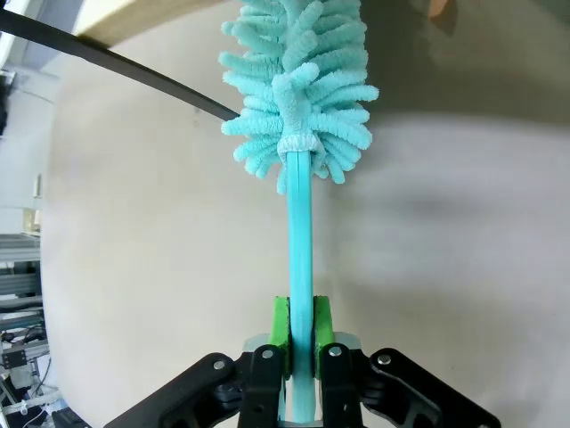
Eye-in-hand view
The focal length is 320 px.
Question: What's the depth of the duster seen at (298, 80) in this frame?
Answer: About 4.5 inches

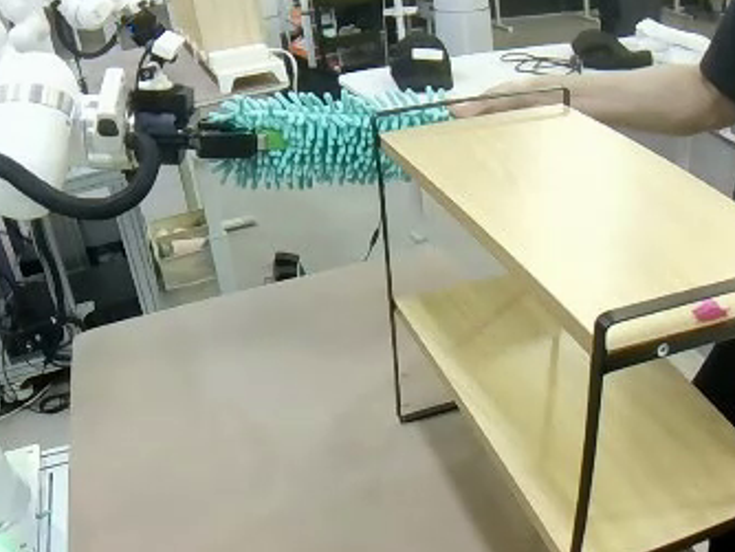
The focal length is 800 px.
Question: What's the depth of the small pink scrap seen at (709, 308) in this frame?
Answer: About 16.3 inches

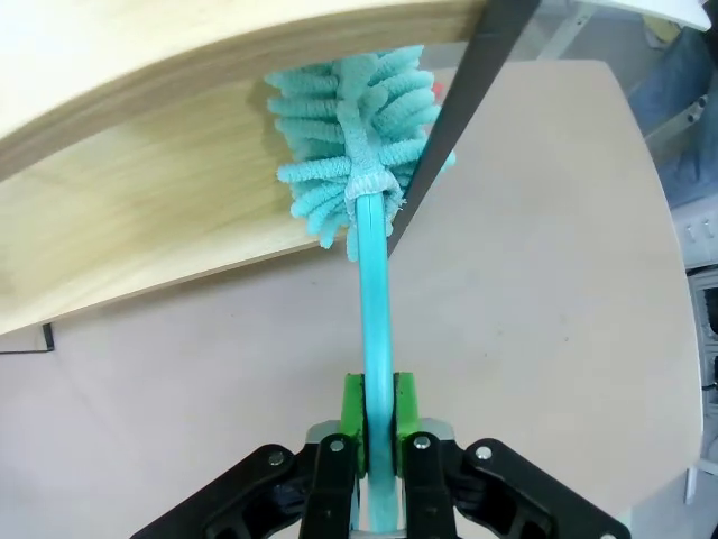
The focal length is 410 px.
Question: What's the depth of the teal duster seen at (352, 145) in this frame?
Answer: About 5.1 inches

